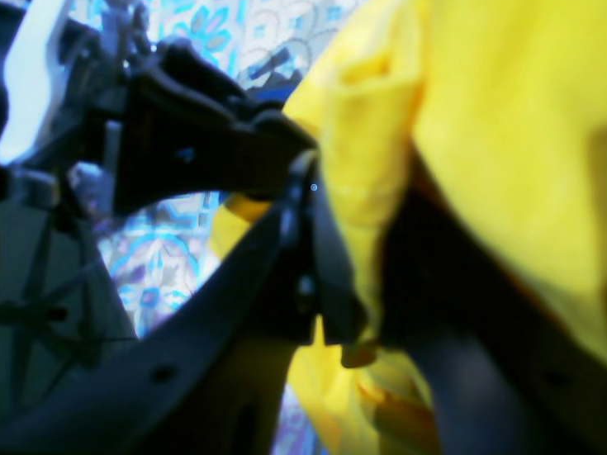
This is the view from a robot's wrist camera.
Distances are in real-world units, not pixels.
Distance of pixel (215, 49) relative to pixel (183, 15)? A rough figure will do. Roughly 48 mm
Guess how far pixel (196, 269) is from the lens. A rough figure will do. Roughly 297 mm
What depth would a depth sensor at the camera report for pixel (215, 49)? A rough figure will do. Roughly 310 mm
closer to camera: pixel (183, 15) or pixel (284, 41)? Pixel (284, 41)
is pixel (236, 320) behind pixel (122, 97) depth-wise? Nope
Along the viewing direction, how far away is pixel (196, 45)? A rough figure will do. Roughly 320 mm
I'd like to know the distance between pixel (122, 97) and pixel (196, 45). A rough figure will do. Roughly 164 mm
